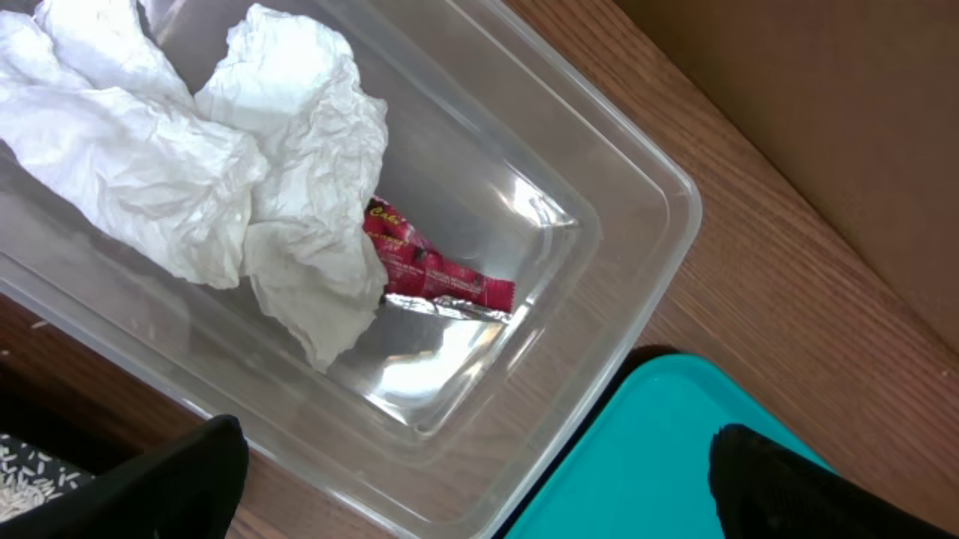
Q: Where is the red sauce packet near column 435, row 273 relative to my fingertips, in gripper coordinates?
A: left by 2.3 cm, then down by 4.1 cm, then forward by 15.8 cm
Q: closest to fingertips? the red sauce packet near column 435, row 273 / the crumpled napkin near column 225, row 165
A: the red sauce packet
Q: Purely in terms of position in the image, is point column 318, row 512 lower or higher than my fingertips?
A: lower
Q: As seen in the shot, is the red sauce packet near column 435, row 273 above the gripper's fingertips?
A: yes
